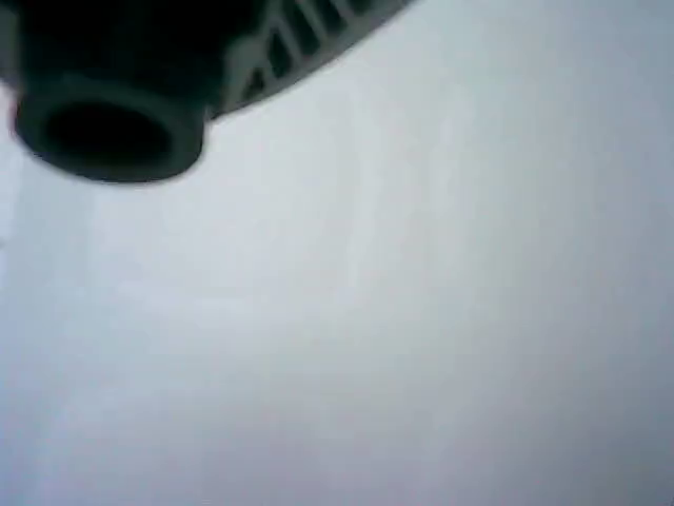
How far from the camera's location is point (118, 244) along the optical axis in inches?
8.65

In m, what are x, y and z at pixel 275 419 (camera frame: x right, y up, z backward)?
(-0.036, -0.081, -0.234)

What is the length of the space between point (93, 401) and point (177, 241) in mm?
90

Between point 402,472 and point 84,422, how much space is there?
0.16 m

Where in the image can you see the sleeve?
(105, 133)

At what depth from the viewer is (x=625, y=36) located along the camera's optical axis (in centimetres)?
20.4

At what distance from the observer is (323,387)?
0.23m

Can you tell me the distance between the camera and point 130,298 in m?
0.22

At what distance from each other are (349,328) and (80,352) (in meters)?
0.13

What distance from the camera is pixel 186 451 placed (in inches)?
9.32

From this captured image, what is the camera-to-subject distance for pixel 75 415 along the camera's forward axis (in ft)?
0.77

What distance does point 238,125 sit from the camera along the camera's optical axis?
8.31 inches

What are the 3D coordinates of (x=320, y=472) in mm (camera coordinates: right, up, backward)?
(-14, -110, -238)

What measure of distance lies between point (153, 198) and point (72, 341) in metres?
0.08

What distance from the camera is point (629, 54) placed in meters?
0.21
